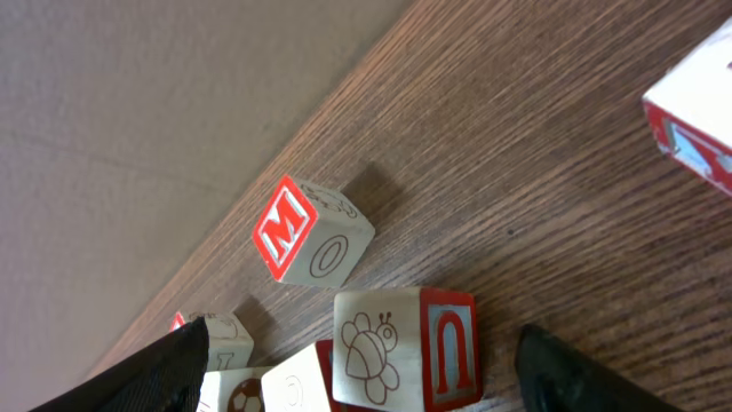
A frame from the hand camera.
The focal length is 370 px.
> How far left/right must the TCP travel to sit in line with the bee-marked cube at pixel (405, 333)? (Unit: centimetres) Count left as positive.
-1.1
